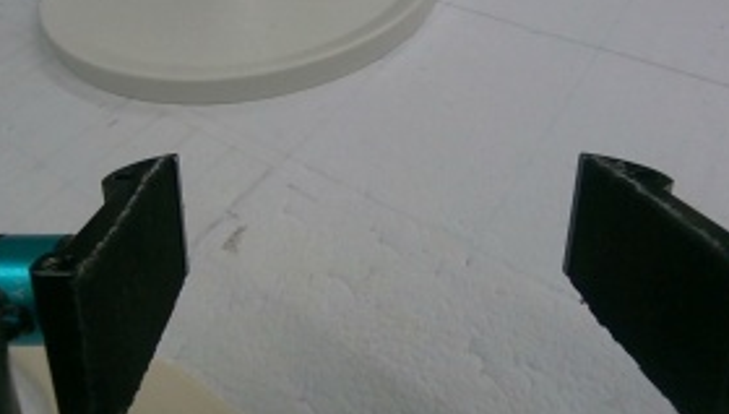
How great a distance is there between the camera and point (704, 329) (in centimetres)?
7.6

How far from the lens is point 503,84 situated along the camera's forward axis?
23.0 centimetres

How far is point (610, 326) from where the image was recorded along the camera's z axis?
0.314ft

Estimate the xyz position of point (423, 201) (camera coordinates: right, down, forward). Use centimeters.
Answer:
(1.9, -0.2, 19.0)

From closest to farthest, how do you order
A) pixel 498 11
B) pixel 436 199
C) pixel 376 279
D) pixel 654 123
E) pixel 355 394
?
pixel 355 394 → pixel 376 279 → pixel 436 199 → pixel 654 123 → pixel 498 11

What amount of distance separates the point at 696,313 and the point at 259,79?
0.585ft

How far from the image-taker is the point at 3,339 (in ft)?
0.195

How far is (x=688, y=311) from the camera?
0.078 m

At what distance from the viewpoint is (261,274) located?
172 mm

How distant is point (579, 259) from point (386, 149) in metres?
0.109

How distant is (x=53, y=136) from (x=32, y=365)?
0.336 feet

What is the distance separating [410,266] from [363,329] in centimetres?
2.5

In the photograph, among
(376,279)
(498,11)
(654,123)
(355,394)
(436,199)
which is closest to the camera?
(355,394)

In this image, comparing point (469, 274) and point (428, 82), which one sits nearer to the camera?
point (469, 274)

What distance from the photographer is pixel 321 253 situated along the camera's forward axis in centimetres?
17.7

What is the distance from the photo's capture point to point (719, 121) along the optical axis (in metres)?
0.213

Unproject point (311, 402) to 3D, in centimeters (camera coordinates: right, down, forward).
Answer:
(-1.4, 4.9, 14.7)

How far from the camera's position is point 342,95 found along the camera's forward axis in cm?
22.8

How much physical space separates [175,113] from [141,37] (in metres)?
0.047

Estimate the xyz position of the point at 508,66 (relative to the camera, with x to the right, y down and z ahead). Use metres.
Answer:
(0.060, -0.059, 0.238)

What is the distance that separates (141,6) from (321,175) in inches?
5.39

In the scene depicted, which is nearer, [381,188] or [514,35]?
[381,188]

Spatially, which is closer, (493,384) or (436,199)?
(493,384)
